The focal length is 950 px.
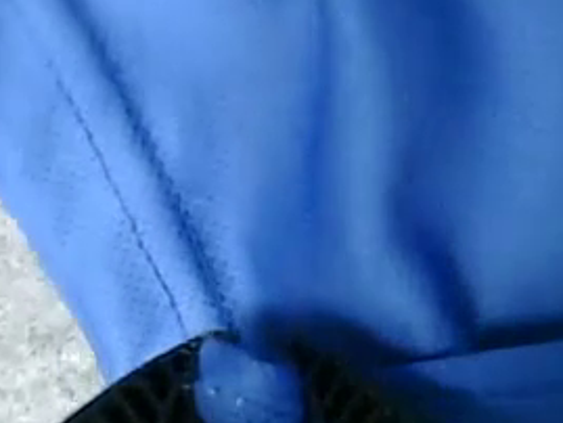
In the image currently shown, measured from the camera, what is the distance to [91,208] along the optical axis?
130 millimetres

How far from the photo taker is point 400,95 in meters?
0.123

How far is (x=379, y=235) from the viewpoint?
132 mm

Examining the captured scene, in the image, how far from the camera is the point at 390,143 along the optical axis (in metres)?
0.126

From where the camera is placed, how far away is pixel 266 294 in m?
0.136

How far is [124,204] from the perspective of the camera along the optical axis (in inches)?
5.09

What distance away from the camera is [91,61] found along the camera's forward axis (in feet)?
0.398

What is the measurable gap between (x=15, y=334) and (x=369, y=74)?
0.077 meters

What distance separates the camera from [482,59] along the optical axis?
4.82 inches

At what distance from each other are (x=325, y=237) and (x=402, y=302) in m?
0.015

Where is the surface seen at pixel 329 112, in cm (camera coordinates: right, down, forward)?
(0.6, -1.3, 12.5)

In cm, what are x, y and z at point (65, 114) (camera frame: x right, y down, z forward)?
(-2.8, -1.3, 12.4)

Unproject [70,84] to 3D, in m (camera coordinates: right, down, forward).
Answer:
(-0.027, -0.016, 0.122)

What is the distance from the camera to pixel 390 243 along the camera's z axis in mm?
133

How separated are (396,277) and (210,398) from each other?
0.107ft

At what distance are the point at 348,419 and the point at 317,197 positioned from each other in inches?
1.31

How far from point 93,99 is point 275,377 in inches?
1.70

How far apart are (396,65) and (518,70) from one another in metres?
0.016
